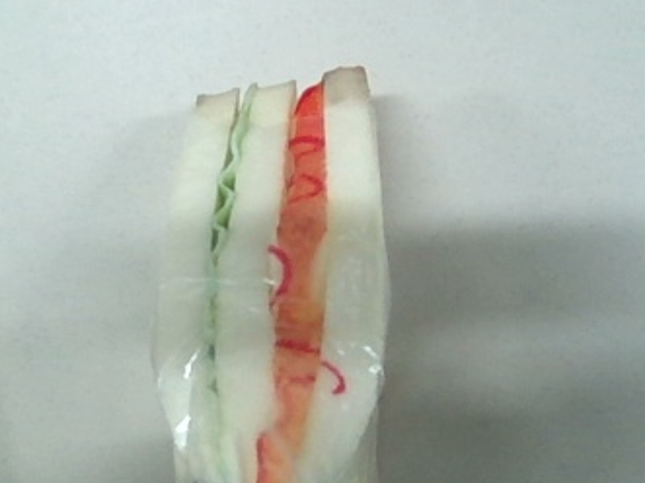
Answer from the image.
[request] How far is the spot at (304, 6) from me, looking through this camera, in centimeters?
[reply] 22.3
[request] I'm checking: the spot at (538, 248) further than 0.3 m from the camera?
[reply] no
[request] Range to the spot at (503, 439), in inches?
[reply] 9.6
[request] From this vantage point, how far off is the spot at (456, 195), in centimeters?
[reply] 23.2
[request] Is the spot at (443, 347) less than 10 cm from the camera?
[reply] no
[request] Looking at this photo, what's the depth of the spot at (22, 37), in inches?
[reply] 8.8
